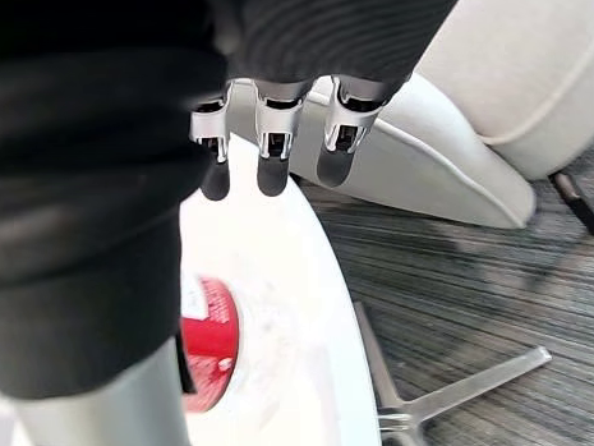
Tell me if the spot at (x=447, y=138) is farther away than the spot at (x=266, y=64). (yes/no) Answer: yes
Of the spot at (x=332, y=50) and the spot at (x=475, y=283), which has the smaller depth? Answer: spot at (x=332, y=50)
Depth estimate for the spot at (x=557, y=101), please. Give it in cm. Answer: 34.4
How far does the camera sit from the spot at (x=184, y=372)? Give it in cm. Answer: 7.9
How far is the spot at (x=184, y=372) to the spot at (x=447, y=138)? Give it in cm. Answer: 31.7
For this image, determine the depth of the spot at (x=267, y=79). Give it in cm. Answer: 8.2
How far is the spot at (x=475, y=283) located from the spot at (x=267, y=79)? Give it in cm. Answer: 68.6
